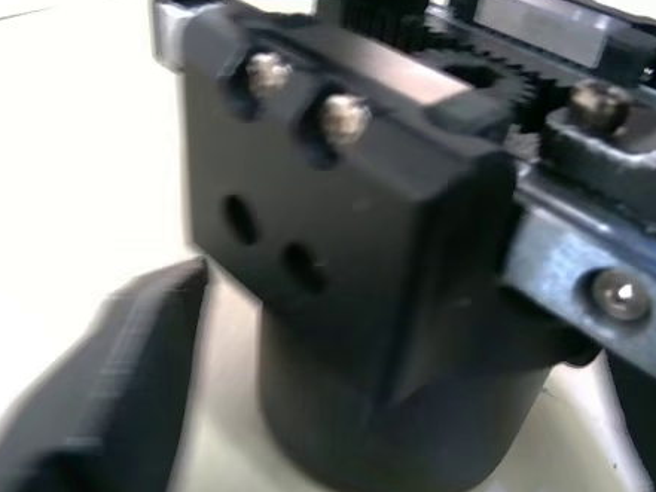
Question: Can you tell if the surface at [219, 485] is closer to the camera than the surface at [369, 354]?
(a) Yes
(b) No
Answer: (b)

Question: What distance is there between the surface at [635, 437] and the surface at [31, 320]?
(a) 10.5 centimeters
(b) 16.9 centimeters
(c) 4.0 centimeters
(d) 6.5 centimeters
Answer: (a)

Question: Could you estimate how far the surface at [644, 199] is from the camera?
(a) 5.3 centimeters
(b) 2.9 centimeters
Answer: (a)

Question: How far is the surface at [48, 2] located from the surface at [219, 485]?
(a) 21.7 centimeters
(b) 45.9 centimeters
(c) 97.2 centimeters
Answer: (a)

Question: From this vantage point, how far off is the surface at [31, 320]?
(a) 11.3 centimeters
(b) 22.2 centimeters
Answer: (a)

